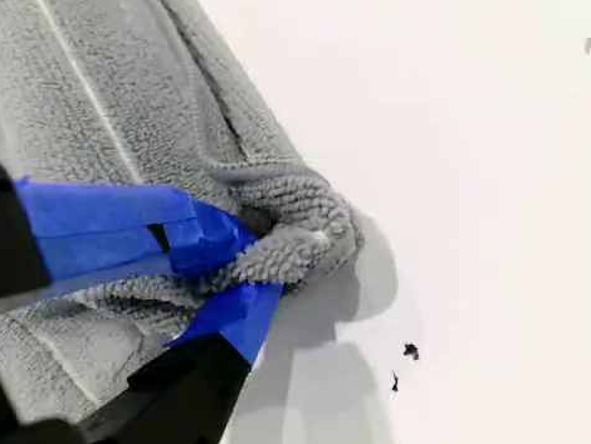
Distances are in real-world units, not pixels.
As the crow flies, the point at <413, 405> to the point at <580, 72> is 8.0 centimetres.
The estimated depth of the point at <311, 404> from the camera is 14.6 centimetres.
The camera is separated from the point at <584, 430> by 10.9 centimetres.
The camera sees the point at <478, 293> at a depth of 12.2 centimetres.
